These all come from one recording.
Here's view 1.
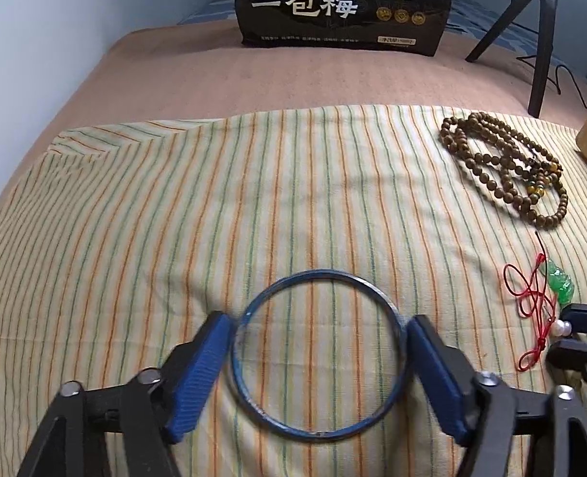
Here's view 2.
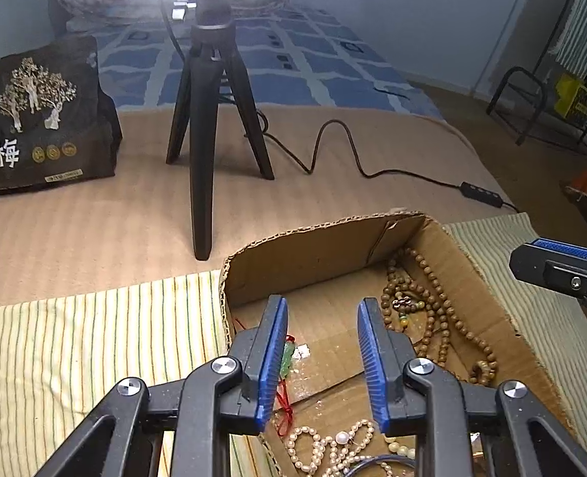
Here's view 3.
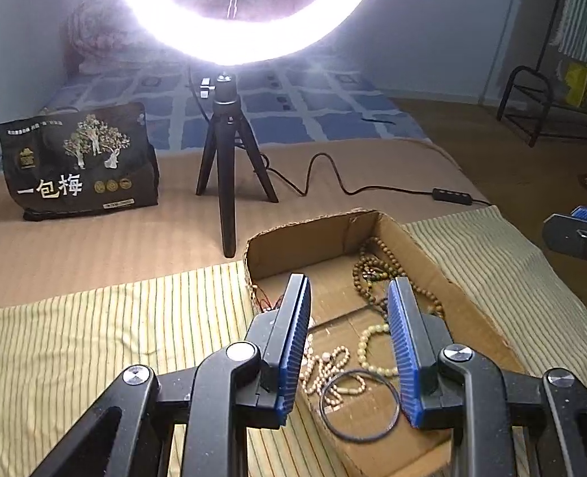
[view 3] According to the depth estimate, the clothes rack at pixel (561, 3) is 1090 mm from the camera.
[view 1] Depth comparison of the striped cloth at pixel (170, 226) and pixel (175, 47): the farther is pixel (175, 47).
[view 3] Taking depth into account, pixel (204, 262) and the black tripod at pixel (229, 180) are 102 mm apart.
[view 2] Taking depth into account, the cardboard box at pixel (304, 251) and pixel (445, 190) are 257 mm apart.
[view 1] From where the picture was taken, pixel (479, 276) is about 122 mm away.
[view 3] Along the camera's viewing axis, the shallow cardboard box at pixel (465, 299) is 302 mm out.
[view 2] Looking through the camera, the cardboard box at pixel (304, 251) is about 210 mm away.
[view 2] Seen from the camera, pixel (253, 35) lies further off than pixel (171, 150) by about 384 mm.
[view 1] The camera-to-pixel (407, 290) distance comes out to 121 mm.
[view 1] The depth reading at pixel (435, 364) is 80 mm.
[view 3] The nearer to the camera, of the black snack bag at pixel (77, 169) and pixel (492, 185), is the black snack bag at pixel (77, 169).
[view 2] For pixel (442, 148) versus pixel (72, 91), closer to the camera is pixel (72, 91).
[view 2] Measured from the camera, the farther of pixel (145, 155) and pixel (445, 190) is pixel (445, 190).
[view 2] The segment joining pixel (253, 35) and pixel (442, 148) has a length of 571 mm.
